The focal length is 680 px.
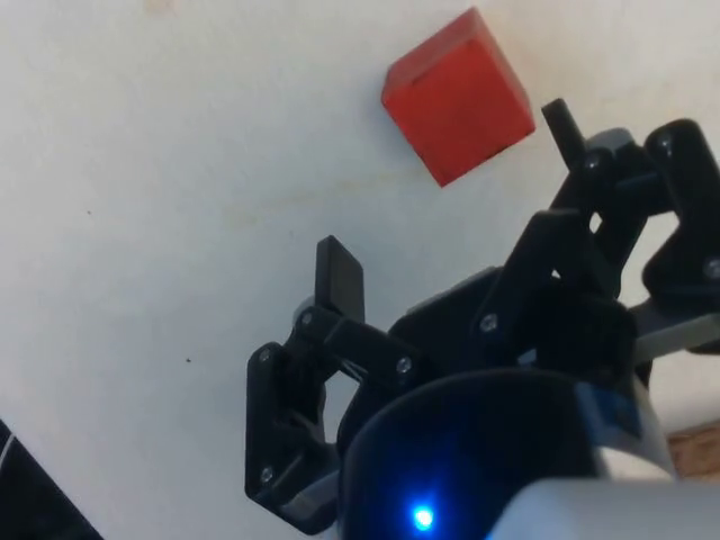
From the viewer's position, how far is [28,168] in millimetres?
386

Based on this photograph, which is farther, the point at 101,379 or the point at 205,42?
the point at 101,379

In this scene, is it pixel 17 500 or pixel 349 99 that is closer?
pixel 349 99

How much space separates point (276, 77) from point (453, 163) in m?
0.104

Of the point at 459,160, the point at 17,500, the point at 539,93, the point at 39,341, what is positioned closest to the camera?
the point at 459,160

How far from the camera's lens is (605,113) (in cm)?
33.3

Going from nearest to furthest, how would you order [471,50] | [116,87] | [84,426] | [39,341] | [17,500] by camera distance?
[471,50] < [116,87] < [39,341] < [84,426] < [17,500]

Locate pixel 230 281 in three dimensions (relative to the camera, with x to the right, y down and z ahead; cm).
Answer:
(-8.0, 0.0, 41.2)

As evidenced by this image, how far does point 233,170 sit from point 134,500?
300mm

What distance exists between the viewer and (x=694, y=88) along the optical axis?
0.322m

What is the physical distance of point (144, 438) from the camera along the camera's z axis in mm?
495

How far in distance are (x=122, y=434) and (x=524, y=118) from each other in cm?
36.4

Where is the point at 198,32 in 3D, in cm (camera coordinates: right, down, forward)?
(-7.9, -12.1, 33.5)

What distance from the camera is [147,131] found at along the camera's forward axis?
36.6cm

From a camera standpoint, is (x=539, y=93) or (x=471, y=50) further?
(x=539, y=93)

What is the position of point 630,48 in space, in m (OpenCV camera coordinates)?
(0.123, -0.107, 0.316)

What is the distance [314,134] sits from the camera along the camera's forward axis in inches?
14.01

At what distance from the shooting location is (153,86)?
352 millimetres

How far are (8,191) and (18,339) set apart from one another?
0.111m

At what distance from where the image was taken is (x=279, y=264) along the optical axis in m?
0.402

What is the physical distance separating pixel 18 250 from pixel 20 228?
16 millimetres

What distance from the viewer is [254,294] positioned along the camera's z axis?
415mm

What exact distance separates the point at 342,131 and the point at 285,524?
322mm
